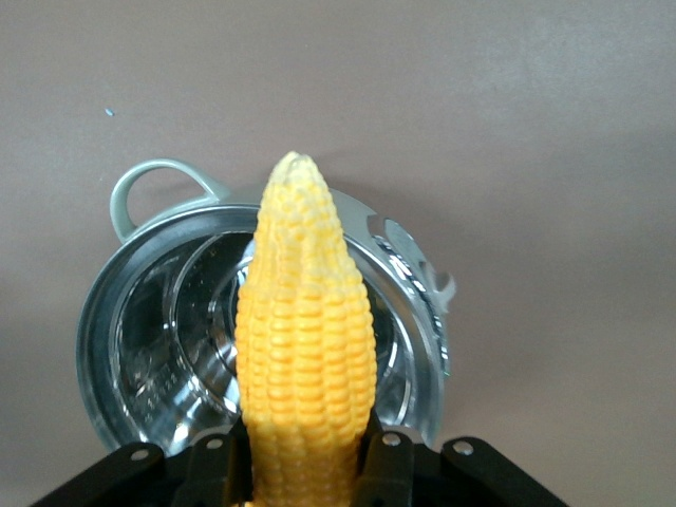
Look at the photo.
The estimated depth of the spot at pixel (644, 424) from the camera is 14.8 in.
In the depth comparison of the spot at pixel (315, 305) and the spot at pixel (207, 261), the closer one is the spot at pixel (315, 305).
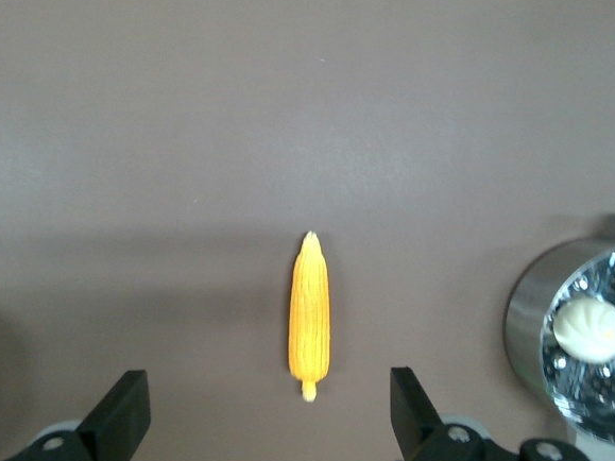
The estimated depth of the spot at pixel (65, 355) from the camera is 20.5 in.
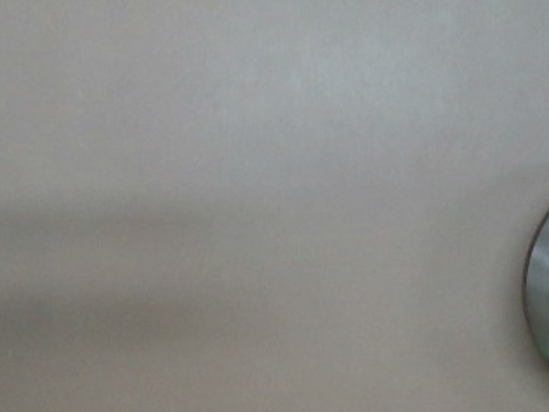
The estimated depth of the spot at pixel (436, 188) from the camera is 23.6 in.
